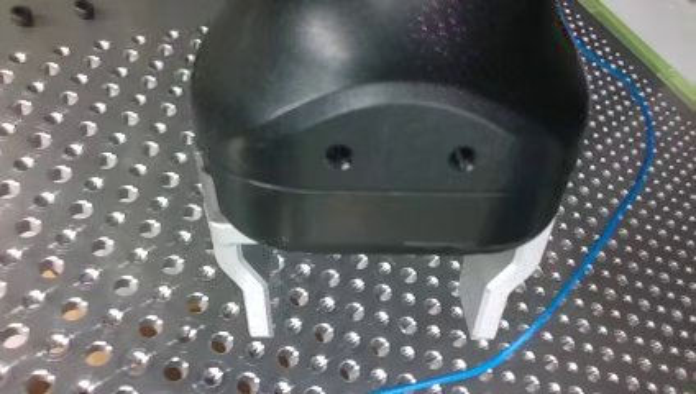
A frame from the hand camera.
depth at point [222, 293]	0.21 meters
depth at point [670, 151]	0.47 meters
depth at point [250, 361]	0.21 meters
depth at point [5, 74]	0.22 meters
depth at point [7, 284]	0.19 meters
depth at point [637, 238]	0.37 meters
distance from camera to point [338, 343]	0.23 meters
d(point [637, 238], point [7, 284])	0.39 meters
